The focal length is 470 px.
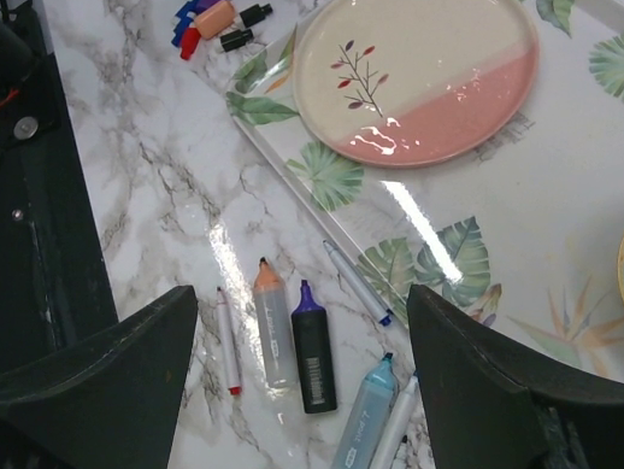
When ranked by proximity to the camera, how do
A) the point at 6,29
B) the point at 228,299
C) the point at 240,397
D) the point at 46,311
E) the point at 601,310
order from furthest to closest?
the point at 6,29
the point at 46,311
the point at 228,299
the point at 240,397
the point at 601,310

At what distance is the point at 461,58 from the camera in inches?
15.72

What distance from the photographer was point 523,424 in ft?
0.209

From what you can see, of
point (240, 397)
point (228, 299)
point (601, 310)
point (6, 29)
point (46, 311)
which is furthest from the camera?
point (6, 29)

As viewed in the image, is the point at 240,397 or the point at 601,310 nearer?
the point at 601,310

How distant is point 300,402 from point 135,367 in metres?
0.272

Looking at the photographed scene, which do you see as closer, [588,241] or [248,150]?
[588,241]

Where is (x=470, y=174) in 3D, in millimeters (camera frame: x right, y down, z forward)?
(126, -48, 372)

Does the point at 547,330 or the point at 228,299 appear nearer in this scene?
the point at 547,330

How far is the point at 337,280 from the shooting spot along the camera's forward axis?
37.8 centimetres

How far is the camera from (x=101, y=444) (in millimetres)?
85

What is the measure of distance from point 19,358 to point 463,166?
0.416 meters

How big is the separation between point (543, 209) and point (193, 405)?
308 millimetres

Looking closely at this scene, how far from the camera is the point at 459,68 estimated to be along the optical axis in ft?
1.302

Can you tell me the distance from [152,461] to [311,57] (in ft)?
1.316

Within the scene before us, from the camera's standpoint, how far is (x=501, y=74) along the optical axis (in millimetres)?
383

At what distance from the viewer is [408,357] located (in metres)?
0.346

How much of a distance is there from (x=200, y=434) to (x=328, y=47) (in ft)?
1.156

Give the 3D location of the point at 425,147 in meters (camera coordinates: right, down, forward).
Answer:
(0.092, -0.070, 0.379)

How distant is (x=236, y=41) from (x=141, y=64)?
0.113 m

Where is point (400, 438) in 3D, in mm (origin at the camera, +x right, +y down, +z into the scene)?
(61, 140, 323)

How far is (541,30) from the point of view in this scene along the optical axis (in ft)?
1.320

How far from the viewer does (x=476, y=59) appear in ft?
1.296
